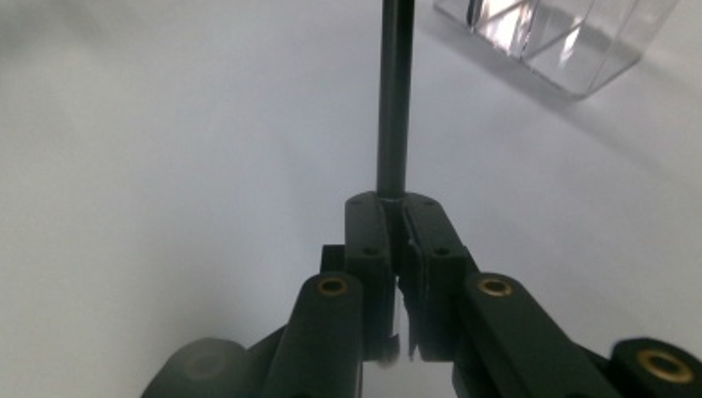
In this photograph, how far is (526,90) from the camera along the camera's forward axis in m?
0.223

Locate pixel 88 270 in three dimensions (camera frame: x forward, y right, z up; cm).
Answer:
(19.8, -13.4, -3.7)

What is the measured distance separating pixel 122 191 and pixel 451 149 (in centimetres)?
18.7

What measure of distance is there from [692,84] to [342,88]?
195mm

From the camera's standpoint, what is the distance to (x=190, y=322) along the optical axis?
0.177 metres

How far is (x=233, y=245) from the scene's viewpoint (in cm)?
19.6

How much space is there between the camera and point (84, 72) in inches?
11.32

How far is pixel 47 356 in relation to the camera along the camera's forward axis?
17.6 centimetres

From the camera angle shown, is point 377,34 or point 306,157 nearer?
point 306,157

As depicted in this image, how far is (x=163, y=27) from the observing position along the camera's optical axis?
0.306 meters

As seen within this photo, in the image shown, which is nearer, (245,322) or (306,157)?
(245,322)

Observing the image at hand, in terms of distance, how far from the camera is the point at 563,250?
172mm

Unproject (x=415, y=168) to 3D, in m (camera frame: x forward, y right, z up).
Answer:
(0.205, 0.034, 0.016)

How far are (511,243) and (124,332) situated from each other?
7.21 inches

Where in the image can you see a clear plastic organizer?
(558, 29)

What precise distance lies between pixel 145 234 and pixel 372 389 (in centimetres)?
14.1

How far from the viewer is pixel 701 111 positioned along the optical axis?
0.199 meters

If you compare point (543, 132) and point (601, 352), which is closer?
point (601, 352)
